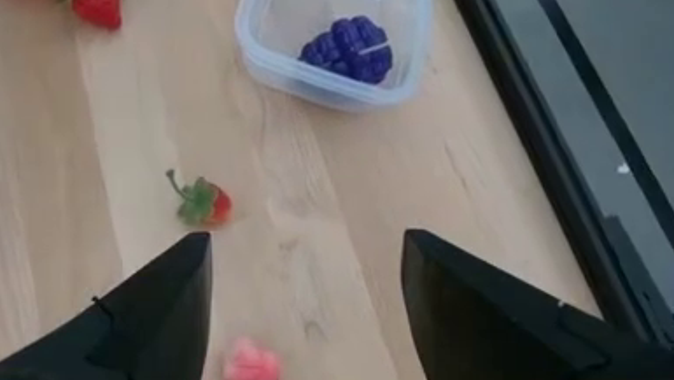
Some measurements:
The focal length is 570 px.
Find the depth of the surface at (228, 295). 32.4 centimeters
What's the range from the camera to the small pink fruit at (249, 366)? 29.7 centimeters
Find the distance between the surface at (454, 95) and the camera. 43.6 centimeters
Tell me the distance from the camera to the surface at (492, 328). 7.7 centimeters
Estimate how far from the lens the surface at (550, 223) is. 42.4 centimeters
